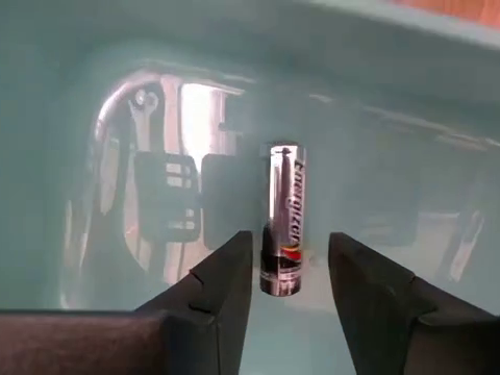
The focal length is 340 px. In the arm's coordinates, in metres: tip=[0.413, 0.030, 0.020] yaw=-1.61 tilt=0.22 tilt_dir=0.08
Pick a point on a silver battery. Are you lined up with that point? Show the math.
Silver battery: pixel (281, 218)
Spot straight below the gripper: (293, 248)
Offset right in the picture ~ -0.004 m
Offset up in the picture ~ 0.011 m
Picture right, in the arm's axes = (cos(yaw), sin(yaw)) = (cos(-1.61), sin(-1.61)) = (-0.039, -0.999)
Picture up, in the arm's axes = (-sin(yaw), cos(yaw)) = (0.999, -0.039)
Move = offset right * picture right + offset up * picture up = -0.004 * (-0.039, -0.999) + 0.011 * (0.999, -0.039) = (0.011, 0.004) m
Target = tip + move = (0.413, 0.030) + (0.011, 0.004) = (0.424, 0.034) m
Distance to move = sqrt(0.011**2 + 0.004**2) = 0.012 m
Lined up (within 0.02 m)? 0.012 < 0.02, so yes
